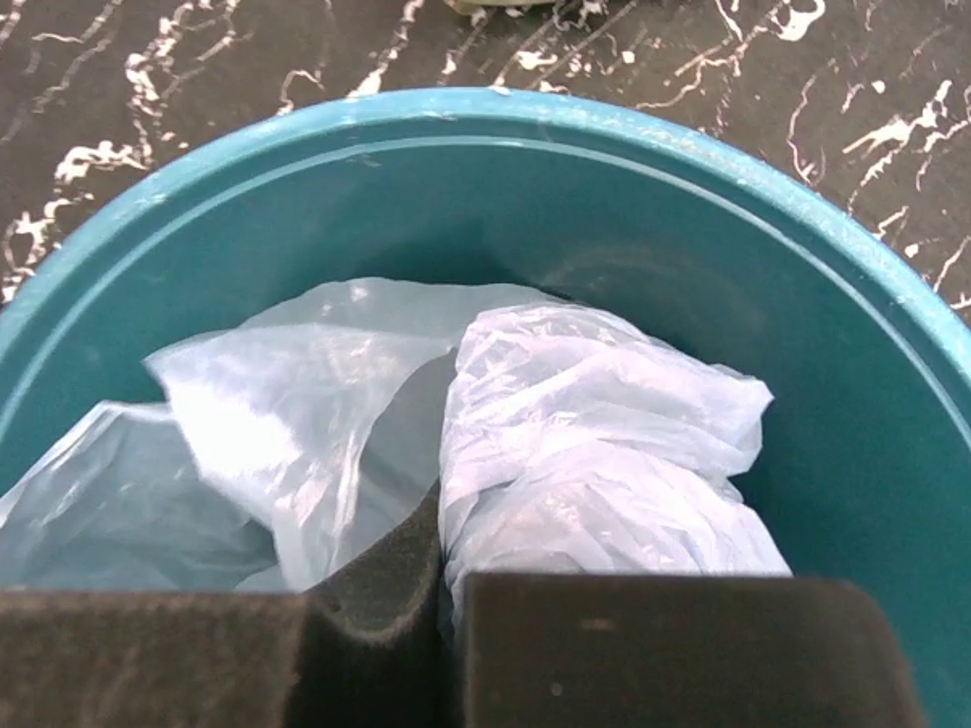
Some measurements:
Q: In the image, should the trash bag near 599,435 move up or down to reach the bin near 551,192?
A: Up.
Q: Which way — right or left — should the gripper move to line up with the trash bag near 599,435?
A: Right.
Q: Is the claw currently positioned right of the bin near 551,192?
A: No.
